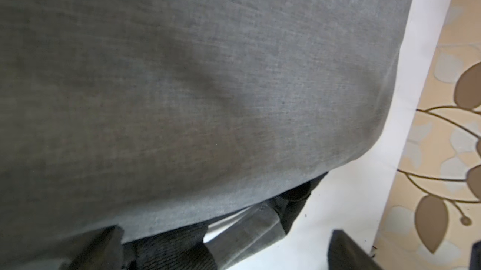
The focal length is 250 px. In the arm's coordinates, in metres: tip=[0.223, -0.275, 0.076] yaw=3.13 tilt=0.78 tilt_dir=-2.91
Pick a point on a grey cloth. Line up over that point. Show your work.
Grey cloth: pixel (135, 46)
Where the gripper would land: (194, 216)
Error right in the image: about -0.019 m
Error up in the image: about 0.070 m
Image right, in the arm's axes = (cos(yaw), sin(yaw)) = (cos(3.13), sin(3.13)) = (-1.000, 0.012)
Image up, in the arm's axes = (-sin(yaw), cos(yaw)) = (-0.012, -1.000)
Move = error right * image right + error up * image up = -0.019 * (-1.000, 0.012) + 0.070 * (-0.012, -1.000) = (0.018, -0.070) m
New position = tip + move = (0.223, -0.275) + (0.018, -0.070) = (0.241, -0.345) m
Distance to move = sqrt(0.018^2 + (-0.070)^2) = 0.072 m
Already lined up (within 0.02 m)? 0.072 >= 0.02, so no
